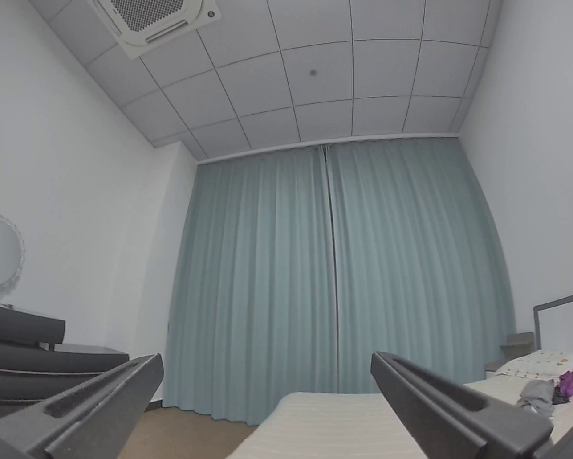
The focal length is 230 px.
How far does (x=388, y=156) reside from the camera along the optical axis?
2445 mm

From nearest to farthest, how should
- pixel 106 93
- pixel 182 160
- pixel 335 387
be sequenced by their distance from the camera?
pixel 335 387, pixel 106 93, pixel 182 160

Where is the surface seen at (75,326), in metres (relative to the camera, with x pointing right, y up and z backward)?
(-1.744, -0.783, -1.362)

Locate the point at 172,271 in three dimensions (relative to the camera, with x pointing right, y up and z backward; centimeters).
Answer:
(-120.3, -43.6, -224.4)

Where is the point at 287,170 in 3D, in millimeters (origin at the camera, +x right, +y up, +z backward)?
(14, 677, -2607)

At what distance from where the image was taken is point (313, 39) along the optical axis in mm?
1589

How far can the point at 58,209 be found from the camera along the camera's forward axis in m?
1.352

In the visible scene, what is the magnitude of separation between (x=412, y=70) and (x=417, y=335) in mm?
2321

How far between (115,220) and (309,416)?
92.21 inches

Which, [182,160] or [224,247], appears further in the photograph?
[182,160]

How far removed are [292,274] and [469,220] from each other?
1.822 metres

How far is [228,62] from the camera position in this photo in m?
1.742

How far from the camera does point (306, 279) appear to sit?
201.5 cm

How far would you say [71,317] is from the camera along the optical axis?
134.2 cm

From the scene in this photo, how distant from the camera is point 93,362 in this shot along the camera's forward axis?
45.85 inches

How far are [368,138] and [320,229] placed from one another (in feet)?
4.213

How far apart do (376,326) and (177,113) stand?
9.238ft

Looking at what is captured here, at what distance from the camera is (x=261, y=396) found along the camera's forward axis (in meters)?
1.628

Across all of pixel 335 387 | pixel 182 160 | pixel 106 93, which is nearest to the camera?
pixel 335 387

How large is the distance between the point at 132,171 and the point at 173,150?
54.2 cm

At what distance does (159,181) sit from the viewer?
233.2cm

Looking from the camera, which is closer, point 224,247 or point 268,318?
point 268,318
